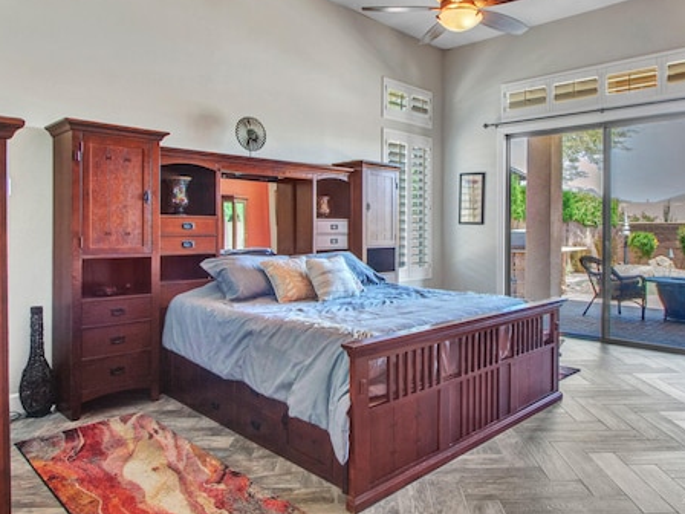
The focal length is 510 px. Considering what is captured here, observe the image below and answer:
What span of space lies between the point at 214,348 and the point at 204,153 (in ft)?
5.21

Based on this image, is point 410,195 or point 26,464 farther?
point 410,195

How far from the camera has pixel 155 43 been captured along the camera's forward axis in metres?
4.10

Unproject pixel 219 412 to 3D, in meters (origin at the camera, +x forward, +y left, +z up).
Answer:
(3.38, 0.75, -0.96)

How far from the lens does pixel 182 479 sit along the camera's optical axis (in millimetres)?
2679

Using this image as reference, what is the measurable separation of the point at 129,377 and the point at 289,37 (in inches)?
130

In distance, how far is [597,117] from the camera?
5.02 m

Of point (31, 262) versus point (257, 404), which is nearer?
point (257, 404)

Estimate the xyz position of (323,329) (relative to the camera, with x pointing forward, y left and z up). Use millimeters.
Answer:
(2631, 85, -359)

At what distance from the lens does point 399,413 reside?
98.8 inches

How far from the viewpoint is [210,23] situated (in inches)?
172

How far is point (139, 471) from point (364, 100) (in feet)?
13.7

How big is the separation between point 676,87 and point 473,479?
4141 millimetres

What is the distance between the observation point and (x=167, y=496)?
253 centimetres

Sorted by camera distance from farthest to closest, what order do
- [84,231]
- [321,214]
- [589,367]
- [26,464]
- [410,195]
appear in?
[410,195], [321,214], [589,367], [84,231], [26,464]

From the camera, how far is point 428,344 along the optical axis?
2.61 metres

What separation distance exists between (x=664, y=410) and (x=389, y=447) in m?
2.09

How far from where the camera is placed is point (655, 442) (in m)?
2.82

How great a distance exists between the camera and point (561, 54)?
527 centimetres

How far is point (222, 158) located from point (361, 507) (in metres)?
2.81

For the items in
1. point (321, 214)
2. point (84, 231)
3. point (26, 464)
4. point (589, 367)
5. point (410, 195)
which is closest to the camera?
point (26, 464)

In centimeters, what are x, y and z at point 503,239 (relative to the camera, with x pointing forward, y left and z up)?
(597, -194, 21)
